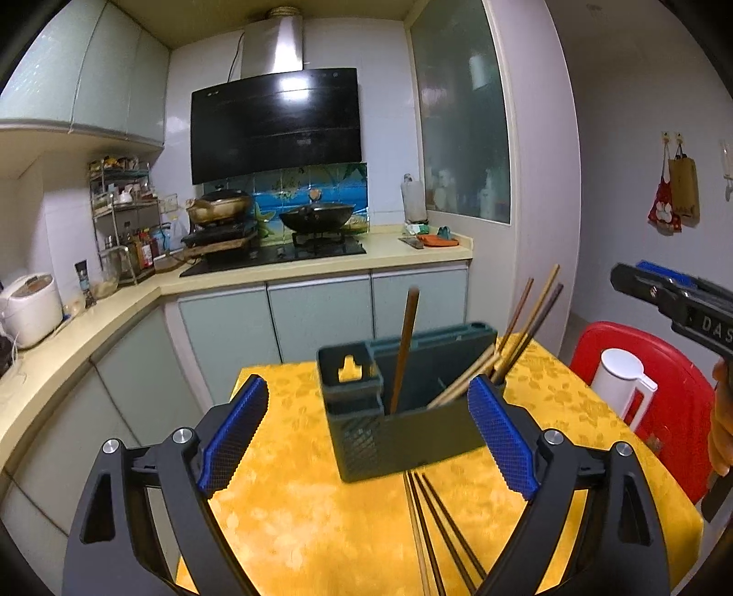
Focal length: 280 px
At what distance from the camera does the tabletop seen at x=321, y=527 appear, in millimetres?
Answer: Estimated at 243 mm.
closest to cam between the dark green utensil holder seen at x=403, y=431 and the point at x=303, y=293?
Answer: That would be the dark green utensil holder seen at x=403, y=431.
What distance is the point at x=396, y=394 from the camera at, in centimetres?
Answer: I'd say 25.2 cm.
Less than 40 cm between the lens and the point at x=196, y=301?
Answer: no
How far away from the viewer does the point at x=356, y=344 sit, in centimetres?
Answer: 31.6 cm from the camera.
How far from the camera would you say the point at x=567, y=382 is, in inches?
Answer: I'd estimate 16.7 in.
